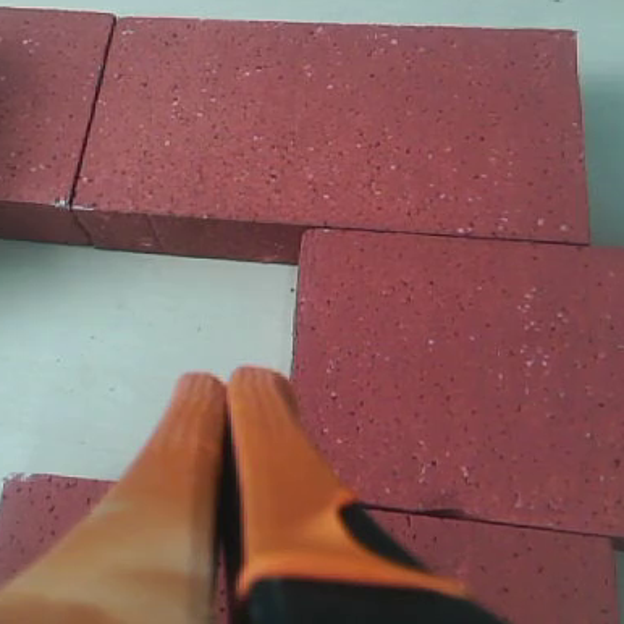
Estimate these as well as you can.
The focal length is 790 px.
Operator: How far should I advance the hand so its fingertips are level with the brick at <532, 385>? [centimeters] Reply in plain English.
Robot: Projected onto the approach axis, the distance from the fingertips to the brick at <532, 385> comes to 17.6 cm.
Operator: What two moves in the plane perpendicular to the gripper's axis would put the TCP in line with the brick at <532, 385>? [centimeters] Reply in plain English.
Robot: The in-plane displacement from the gripper axis to the brick at <532, 385> amounts to 12.3 cm to the right and 10.3 cm down.
